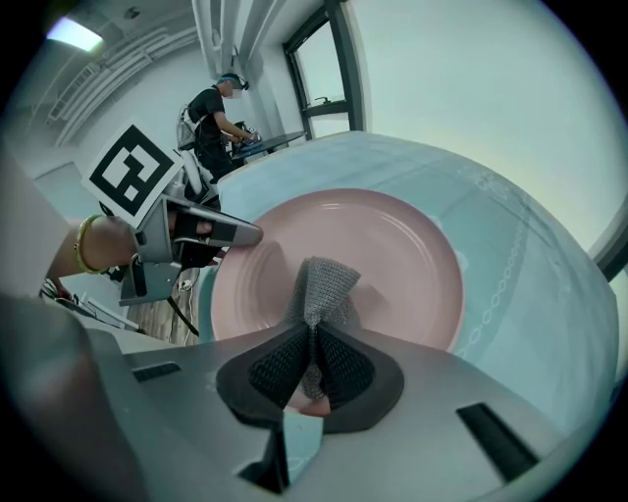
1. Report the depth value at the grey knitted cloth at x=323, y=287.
0.112 meters
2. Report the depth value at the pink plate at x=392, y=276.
0.152 meters
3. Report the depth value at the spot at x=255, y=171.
0.517 meters
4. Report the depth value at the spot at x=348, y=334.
0.076 meters
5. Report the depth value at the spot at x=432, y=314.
0.108 meters
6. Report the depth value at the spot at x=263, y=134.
2.135 meters
